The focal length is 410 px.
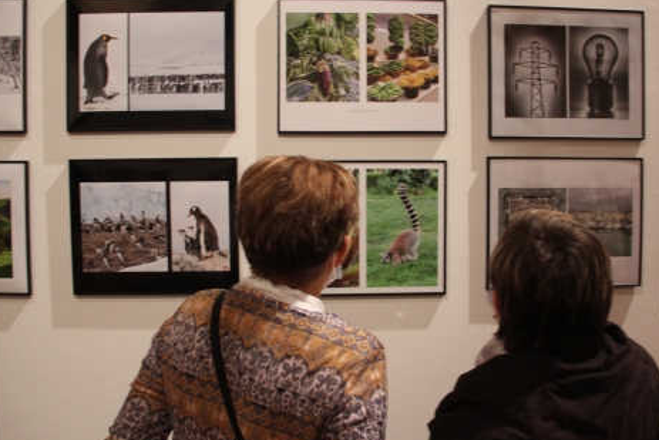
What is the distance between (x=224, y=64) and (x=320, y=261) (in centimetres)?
86

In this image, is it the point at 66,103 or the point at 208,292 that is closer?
the point at 208,292

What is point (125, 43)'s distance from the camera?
1275mm

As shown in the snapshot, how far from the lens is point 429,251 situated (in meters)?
1.25

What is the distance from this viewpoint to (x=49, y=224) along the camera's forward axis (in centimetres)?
133

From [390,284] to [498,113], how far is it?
0.63 m

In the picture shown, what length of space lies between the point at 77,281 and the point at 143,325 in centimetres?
24

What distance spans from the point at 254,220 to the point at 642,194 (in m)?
1.28

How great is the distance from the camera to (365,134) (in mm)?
1242

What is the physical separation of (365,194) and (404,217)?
144 millimetres

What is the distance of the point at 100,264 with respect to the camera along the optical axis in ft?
4.29

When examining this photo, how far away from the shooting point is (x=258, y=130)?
49.9 inches

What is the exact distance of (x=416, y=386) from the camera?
1.28 m

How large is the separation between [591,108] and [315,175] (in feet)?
3.51

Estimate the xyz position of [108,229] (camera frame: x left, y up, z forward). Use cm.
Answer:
(67, -3, 130)

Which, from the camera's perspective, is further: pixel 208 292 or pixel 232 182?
pixel 232 182

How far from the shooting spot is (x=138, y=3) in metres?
1.27

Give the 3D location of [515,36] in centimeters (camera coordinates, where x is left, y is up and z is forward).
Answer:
(-59, 57, 121)

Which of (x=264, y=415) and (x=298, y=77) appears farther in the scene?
(x=298, y=77)

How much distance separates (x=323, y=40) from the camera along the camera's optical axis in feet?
4.04

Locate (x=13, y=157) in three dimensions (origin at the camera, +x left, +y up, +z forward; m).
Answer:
(0.96, 0.19, 1.33)
